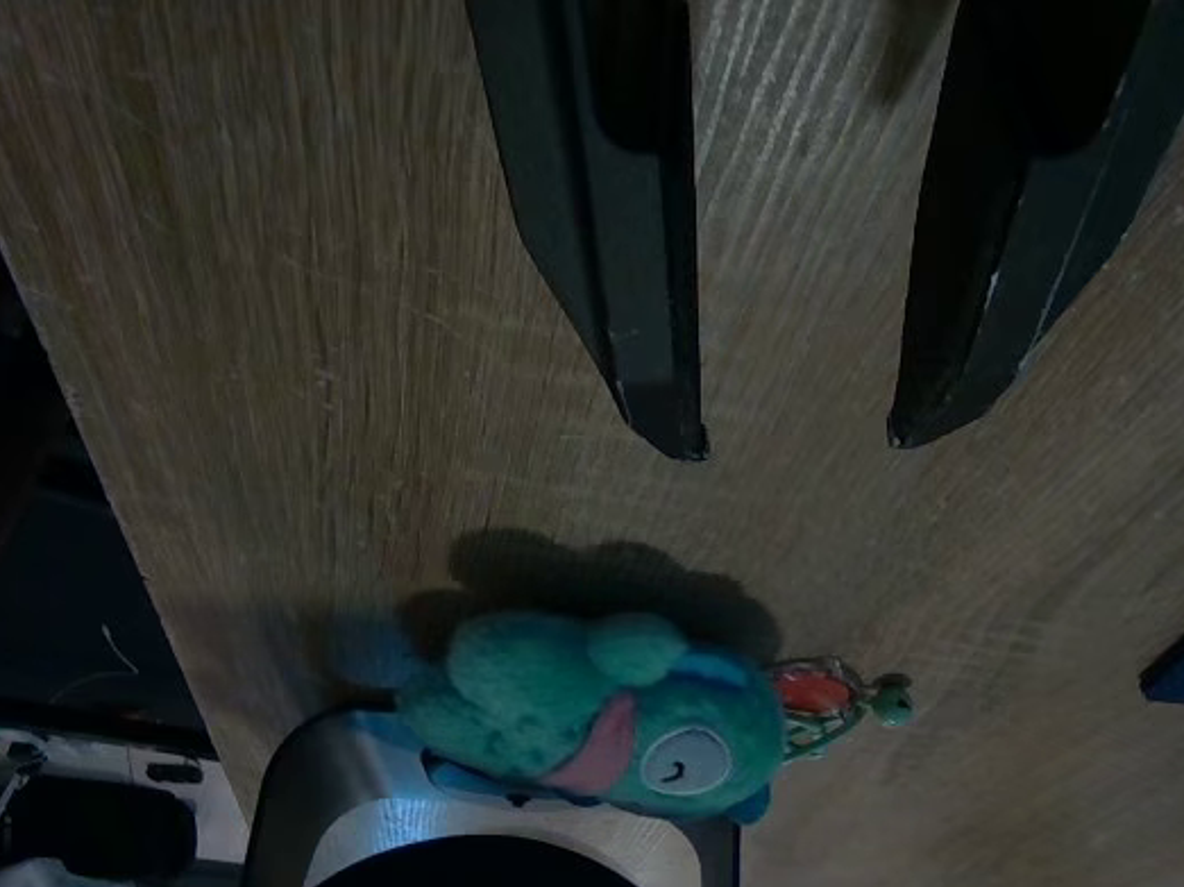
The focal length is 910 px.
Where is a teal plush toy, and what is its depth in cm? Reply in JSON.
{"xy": [624, 715], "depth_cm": 23.2}
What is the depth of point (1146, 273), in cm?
15.9
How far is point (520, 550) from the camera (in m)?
0.235
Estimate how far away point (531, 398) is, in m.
0.188
